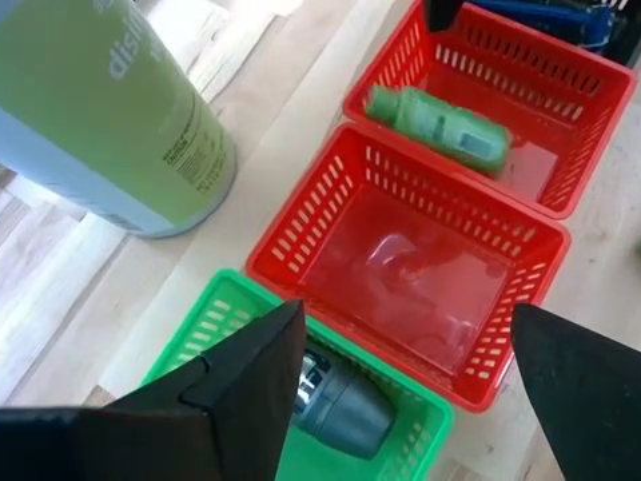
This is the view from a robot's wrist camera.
Input: A cursor meant for the bright green bottle near 440,122 was placed on the dark grey bottle near 341,406 by mistake. Which direction, as seen in this photo, corrects it: right or left?
Output: Right.
Input: If you pan a magnifier upward starting at the photo's bottom edge, which of the bright green bottle near 440,122 or the dark grey bottle near 341,406 does it pass over first?
Output: The dark grey bottle.
Input: Scanning the image column by column from left to right, which do you reach first, the bright green bottle near 440,122 or the dark grey bottle near 341,406?
Output: The dark grey bottle.
Input: Reading the photo left to right like a line of English text, do you come to the green basket near 217,311 after or before the photo's centre?
Output: Before.
Input: If the screen darkens row by row starting at the top, which of the dark grey bottle near 341,406 or the bright green bottle near 440,122 goes dark first?
Output: The bright green bottle.
